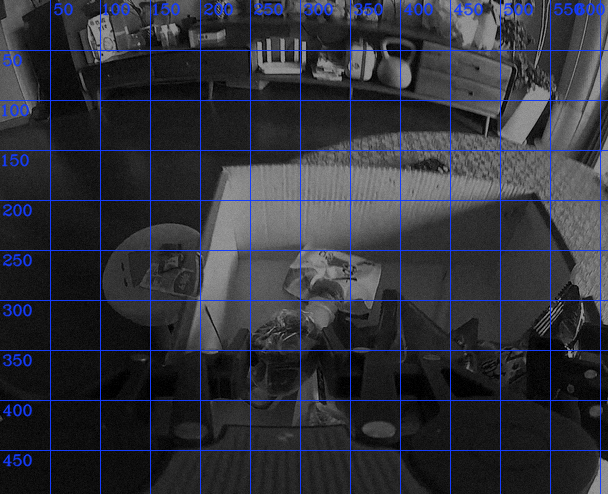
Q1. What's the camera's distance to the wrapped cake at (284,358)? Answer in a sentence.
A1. The wrapped cake at (284,358) sits about 0.13 m away.

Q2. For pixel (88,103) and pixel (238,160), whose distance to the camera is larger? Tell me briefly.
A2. Looks like pixel (88,103).

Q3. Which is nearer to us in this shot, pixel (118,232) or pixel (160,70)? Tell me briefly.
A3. pixel (118,232)

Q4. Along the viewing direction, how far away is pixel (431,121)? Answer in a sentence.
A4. I'd estimate 1.58 m.

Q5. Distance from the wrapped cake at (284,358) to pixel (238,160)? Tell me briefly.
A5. Roughly 1.28 m in a straight line.

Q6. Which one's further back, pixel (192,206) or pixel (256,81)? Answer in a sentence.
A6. Pixel (256,81) is farther.

